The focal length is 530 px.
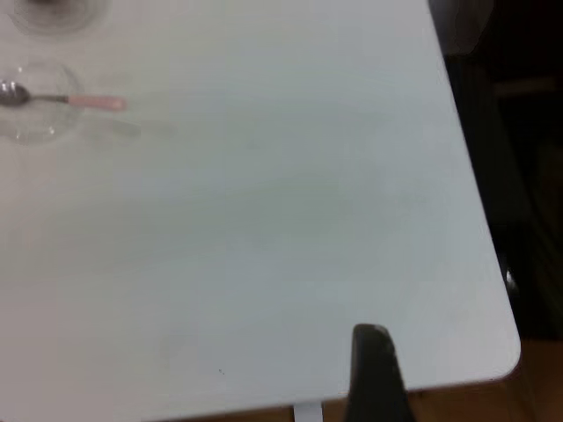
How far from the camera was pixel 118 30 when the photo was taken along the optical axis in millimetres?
544

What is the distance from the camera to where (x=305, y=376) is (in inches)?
17.00

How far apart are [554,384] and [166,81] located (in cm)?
87.2

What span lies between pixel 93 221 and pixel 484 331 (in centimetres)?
34.7

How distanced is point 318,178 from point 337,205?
3.1 centimetres

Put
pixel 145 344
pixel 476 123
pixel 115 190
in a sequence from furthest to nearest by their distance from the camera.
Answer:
pixel 476 123, pixel 115 190, pixel 145 344

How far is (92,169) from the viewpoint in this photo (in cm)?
49.0

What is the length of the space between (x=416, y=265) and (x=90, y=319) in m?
0.280

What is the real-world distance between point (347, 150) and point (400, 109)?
2.78 inches

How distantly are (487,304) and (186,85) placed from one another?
0.342 meters

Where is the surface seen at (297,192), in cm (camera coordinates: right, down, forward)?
(1.9, -2.2, 49.0)

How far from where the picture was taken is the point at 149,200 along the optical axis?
482 mm

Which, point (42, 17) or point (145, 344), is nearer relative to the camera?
point (145, 344)

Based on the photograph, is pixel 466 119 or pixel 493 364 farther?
pixel 466 119

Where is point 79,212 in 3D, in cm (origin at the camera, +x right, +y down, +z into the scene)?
(-17.4, -0.3, 47.6)

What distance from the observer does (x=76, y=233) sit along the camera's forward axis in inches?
18.45

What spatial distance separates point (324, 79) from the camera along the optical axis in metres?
0.533

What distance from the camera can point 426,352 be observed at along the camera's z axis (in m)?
0.441

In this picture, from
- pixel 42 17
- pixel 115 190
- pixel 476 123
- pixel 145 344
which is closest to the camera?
pixel 145 344

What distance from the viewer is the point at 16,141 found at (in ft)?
1.630

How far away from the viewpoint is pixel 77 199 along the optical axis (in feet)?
1.575

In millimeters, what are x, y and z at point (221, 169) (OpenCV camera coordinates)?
(-52, -43, 496)
